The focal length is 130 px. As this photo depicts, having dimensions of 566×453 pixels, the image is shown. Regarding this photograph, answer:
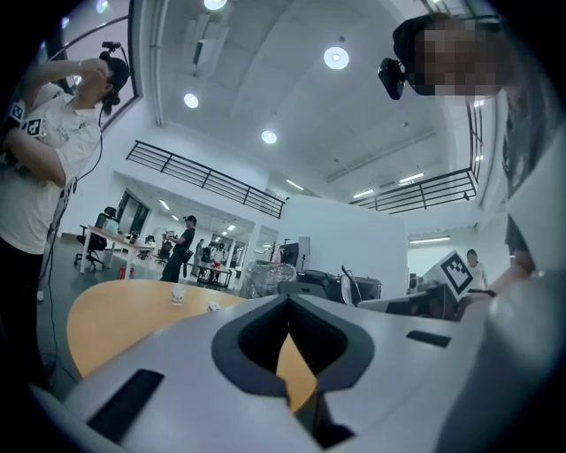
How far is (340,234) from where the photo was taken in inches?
100.36

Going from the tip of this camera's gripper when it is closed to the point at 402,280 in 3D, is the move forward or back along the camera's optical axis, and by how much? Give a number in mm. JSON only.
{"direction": "forward", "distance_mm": 1344}

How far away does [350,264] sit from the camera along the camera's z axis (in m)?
2.17

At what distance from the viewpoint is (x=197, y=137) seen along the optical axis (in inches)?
150.97

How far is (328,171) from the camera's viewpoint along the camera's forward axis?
554.4cm

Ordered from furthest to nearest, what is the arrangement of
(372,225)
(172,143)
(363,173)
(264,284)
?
(363,173) → (172,143) → (372,225) → (264,284)

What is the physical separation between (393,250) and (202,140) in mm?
6286

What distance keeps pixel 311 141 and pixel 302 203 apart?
2.52 m

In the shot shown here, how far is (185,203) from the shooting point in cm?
384.5

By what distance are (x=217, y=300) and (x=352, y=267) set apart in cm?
214.0

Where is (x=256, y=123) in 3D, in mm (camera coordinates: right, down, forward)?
(-983, -3582, 3897)

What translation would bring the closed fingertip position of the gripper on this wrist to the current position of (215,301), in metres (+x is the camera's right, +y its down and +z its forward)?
(-0.441, 0.410, 0.600)

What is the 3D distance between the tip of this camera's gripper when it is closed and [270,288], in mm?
1470

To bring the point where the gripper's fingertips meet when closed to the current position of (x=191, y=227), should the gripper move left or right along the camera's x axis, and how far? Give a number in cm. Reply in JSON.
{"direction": "left", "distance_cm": 173.1}

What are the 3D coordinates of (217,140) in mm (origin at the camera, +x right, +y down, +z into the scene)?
(-2568, -3307, 4259)

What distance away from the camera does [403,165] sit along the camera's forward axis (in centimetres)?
402.3

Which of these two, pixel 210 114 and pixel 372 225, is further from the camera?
pixel 210 114

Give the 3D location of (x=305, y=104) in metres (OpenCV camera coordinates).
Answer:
(0.618, -3.733, 3.219)

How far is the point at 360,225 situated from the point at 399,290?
4.204ft

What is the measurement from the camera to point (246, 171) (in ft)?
15.14

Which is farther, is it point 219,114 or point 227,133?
point 227,133

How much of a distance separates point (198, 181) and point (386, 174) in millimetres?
7253

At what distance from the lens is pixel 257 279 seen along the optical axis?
1469 millimetres

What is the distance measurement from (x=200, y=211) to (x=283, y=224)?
9.769ft

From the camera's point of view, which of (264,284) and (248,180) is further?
(248,180)

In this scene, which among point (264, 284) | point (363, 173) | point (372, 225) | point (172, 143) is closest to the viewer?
point (264, 284)

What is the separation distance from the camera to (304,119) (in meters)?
3.64
